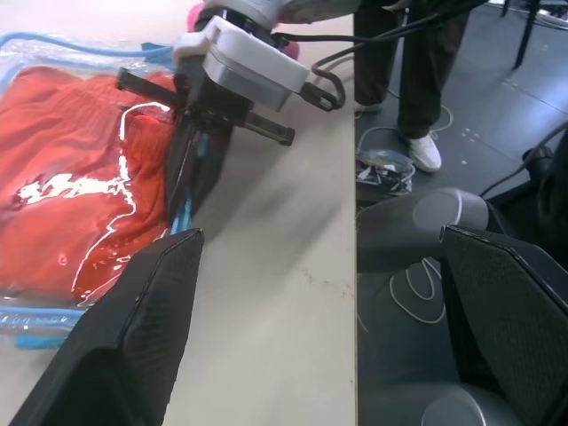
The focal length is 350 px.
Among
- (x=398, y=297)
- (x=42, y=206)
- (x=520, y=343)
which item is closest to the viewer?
(x=520, y=343)

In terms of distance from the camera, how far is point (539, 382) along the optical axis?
0.062m

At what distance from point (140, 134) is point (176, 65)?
0.172 feet

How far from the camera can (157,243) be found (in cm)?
8.8

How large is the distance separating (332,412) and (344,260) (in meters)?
0.098

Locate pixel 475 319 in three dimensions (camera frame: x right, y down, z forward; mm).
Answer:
(46, 25, 84)

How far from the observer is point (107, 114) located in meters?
0.236

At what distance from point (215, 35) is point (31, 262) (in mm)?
154

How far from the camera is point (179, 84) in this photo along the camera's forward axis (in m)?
0.212

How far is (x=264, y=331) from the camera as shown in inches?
8.77

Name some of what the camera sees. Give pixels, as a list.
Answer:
- floor [496, 98]

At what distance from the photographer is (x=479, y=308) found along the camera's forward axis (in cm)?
8.2

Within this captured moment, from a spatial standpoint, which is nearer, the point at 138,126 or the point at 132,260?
the point at 132,260

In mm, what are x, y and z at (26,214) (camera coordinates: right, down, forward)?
(-145, 0, 194)

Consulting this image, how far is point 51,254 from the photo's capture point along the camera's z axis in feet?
0.620

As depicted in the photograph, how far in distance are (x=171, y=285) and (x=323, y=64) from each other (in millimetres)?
337

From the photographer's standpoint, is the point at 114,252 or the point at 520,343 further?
the point at 114,252

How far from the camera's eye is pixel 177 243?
82 mm
